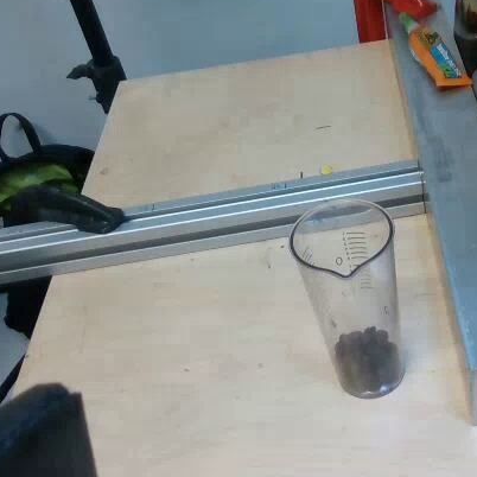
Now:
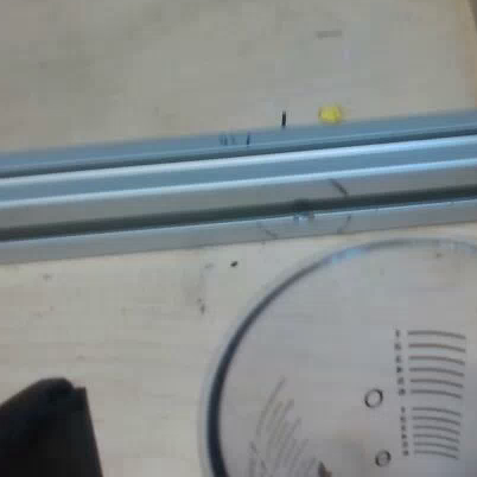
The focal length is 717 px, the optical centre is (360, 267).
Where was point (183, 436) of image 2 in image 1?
[267, 316]
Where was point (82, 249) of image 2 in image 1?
[208, 245]
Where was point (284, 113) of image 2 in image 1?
[301, 171]
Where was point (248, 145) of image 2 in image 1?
[286, 188]
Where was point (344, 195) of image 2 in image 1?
[333, 208]
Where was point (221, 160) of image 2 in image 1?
[273, 196]
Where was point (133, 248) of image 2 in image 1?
[232, 243]
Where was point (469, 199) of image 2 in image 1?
[394, 206]
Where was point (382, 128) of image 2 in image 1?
[349, 175]
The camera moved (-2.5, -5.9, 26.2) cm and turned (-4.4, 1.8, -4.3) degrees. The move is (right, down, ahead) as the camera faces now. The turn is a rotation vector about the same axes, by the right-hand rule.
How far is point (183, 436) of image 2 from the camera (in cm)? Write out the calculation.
In image 1: (267, 316)
Lens distortion: small
With the camera's turn undone = (267, 316) rotated by (4.4, -1.8, 4.3) degrees = (243, 253)
Parallax in y = 253 − 436 = -183 px
Pixels from centre = 253 − 267 = -14 px
Depth = (focal length × move down − pixels from centre × move ahead) ÷ parallax = (717 × (-5.9) − (-14) × 26.2) ÷ (-183) = (-4230.3 − (-366.8)) ÷ (-183) = -3863.5 ÷ (-183) = 21.1 cm
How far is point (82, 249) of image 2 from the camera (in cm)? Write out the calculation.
In image 1: (208, 245)
Lens distortion: small
With the camera's turn undone = (208, 245) rotated by (4.4, -1.8, 4.3) degrees = (188, 177)
Parallax in x = 188 − 82 = 106 px
Pixels from centre = 188 − 360 = -172 px
Depth = (focal length × move right − pixels from centre × move ahead) ÷ parallax = (717 × (-2.5) − (-172) × 26.2) ÷ 106 = (-1792.5 − (-4506.4)) ÷ 106 = 2713.9 ÷ 106 = 25.6 cm
